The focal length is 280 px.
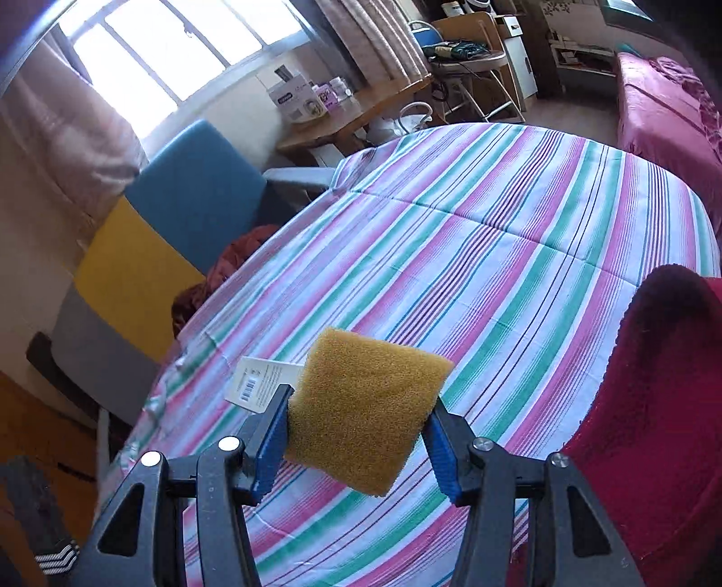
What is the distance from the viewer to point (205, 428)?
309 mm

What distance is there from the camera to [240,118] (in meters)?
0.890

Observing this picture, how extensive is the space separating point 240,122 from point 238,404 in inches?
46.56

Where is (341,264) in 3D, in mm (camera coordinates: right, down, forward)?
(-17, -63, 344)

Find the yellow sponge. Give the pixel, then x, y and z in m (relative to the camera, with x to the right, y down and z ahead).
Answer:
(366, 407), at (0.004, 0.033, 0.095)

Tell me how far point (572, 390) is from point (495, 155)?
0.338 metres

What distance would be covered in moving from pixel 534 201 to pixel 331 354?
11.27 inches

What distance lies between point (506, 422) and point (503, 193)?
25.4 centimetres

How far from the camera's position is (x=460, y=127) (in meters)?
0.406

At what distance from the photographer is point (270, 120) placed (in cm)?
96.5

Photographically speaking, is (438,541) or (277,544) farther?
(277,544)

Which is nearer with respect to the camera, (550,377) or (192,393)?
(550,377)

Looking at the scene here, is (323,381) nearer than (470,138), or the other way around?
(323,381)

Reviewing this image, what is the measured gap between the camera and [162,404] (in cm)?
36.8

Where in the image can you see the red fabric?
[654, 407]

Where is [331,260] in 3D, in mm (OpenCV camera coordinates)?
(-31, -71, 359)

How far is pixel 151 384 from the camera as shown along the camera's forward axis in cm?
82.7

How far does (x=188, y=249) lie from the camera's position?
76.3cm

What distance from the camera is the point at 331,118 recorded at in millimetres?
807
